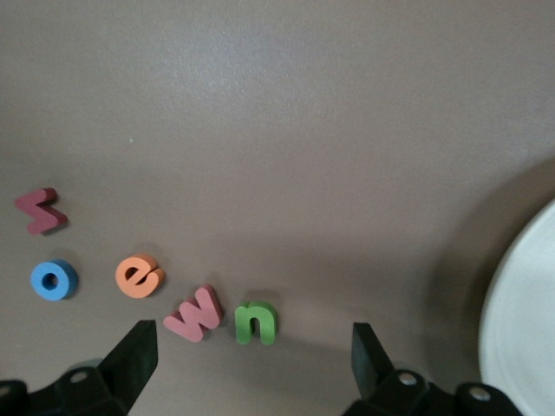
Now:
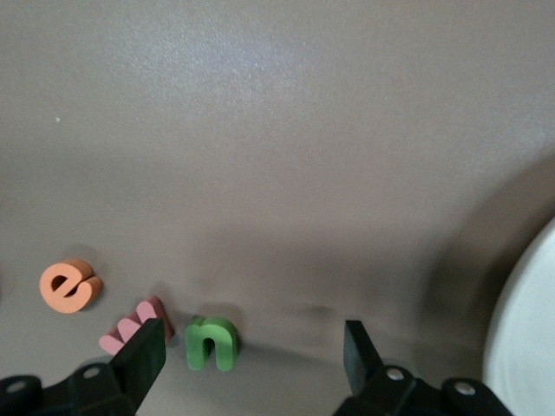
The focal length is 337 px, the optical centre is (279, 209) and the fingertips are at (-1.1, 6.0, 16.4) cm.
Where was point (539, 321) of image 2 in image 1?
[524, 316]
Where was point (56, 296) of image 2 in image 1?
[129, 284]
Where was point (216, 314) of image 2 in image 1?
[259, 298]
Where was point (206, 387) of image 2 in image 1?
[251, 359]
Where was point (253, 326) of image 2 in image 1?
[288, 310]
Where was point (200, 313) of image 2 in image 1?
[246, 297]
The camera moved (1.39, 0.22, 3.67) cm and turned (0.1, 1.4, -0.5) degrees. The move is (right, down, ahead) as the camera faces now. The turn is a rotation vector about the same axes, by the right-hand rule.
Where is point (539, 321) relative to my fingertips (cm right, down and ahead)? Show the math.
Match in image 1: (524, 316)
Lens distortion: small
Corrected for the turn = (524, 316) rotated by (-0.1, -1.4, 0.5) degrees = (511, 317)
Parallax in x = 511 - 539 = -28 px
Pixels from centre = 511 - 279 = 232 px
Depth = (focal length * move right - pixels from centre * move ahead) / parallax = (337 * 1.39 - 232 * 3.67) / (-28) = (468.43 - 851.44) / (-28) = -383.01 / (-28) = 13.7 cm
Right of the camera = (x - centre x) * depth / focal length = (539 - 279) * 13.7 / 337 = 10.6 cm
Down from the camera = (y - centre y) * depth / focal length = (321 - 209) * 13.7 / 337 = 4.6 cm
From the fingertips = (right, down, depth) - fingertips = (10.6, 4.6, 13.7) - (-1.1, 6.0, 16.4) = (11.7, -1.4, -2.7) cm
Between the fingers? no
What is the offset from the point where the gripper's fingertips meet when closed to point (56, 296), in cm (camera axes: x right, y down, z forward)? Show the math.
Match in image 1: (129, 284)
Lens distortion: small
Corrected for the turn = (129, 284) rotated by (-0.1, -1.4, 0.5) degrees = (118, 284)
Parallax in x = 118 - 56 = 62 px
Pixels from centre = 118 - 279 = -161 px
Depth = (focal length * move right - pixels from centre * move ahead) / parallax = (337 * 1.39 - (-161) * 3.67) / 62 = (468.43 - (-590.87)) / 62 = 1059.3 / 62 = 17.1 cm
Right of the camera ≈ -11.5 cm
Down from the camera ≈ 4.5 cm
From the fingertips = (right, down, depth) - fingertips = (-11.5, 4.5, 17.1) - (-1.1, 6.0, 16.4) = (-10.4, -1.5, 0.7) cm
Between the fingers? no
